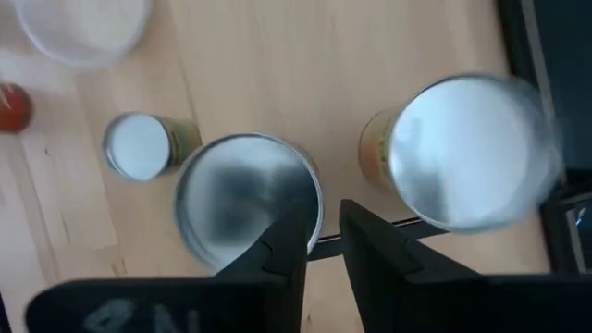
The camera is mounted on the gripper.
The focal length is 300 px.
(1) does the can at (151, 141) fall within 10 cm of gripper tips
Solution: nope
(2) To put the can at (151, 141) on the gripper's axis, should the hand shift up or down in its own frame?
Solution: down
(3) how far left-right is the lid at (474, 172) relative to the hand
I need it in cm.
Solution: 6.5 cm right
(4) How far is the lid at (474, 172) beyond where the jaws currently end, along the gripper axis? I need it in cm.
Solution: 2.0 cm
